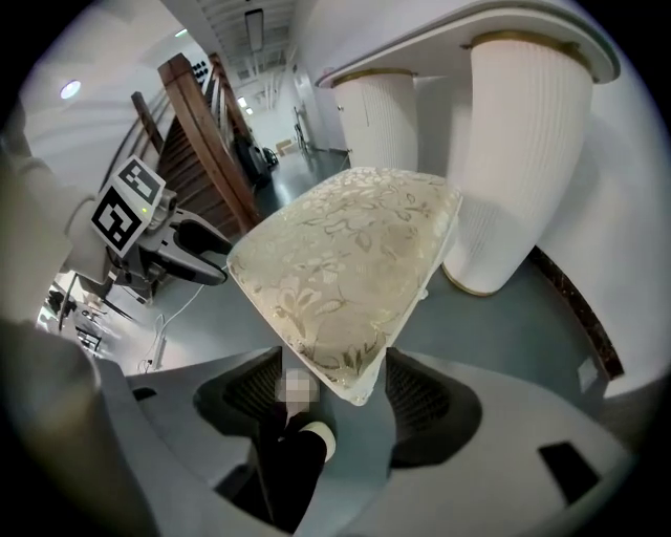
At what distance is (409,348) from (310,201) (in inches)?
18.91

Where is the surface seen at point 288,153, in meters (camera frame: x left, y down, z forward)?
(1.263, -3.169, 3.611)

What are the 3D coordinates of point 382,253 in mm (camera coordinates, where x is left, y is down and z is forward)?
(-37, -14, 122)

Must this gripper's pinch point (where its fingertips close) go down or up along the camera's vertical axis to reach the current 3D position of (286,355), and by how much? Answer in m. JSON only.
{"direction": "down", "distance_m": 0.232}

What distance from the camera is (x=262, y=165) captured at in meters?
1.848

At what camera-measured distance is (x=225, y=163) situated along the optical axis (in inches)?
27.25

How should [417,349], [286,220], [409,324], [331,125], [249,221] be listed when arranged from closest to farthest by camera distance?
[286,220] → [417,349] → [409,324] → [249,221] → [331,125]

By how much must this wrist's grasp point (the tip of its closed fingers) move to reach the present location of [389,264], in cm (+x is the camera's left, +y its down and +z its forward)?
(-4.7, -5.8, 0.9)

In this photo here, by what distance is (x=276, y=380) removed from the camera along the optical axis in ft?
0.258

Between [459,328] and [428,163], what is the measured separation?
1.018 metres

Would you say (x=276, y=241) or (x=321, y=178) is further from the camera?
(x=321, y=178)

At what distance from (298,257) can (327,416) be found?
0.485m

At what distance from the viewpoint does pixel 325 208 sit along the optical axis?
16.5cm

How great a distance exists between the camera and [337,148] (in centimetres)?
203.3

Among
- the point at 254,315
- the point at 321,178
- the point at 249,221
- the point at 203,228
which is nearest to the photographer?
the point at 203,228

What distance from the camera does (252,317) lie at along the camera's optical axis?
0.605m

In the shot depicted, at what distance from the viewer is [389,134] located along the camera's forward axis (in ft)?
1.865

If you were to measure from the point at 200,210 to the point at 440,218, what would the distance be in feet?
5.679

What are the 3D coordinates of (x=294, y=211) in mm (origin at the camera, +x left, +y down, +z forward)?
(50, -72, 180)

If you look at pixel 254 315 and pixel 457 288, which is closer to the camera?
pixel 457 288

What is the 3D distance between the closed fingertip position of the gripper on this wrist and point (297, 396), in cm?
42.4

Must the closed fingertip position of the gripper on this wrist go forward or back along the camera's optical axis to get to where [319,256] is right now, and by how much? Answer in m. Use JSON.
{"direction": "forward", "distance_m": 0.024}

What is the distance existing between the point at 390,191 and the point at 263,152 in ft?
12.244

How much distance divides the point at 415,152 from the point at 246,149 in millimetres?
1923

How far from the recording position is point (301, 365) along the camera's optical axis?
0.461 m

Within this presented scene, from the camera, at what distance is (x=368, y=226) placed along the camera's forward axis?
0.138 metres

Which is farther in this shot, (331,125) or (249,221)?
(331,125)
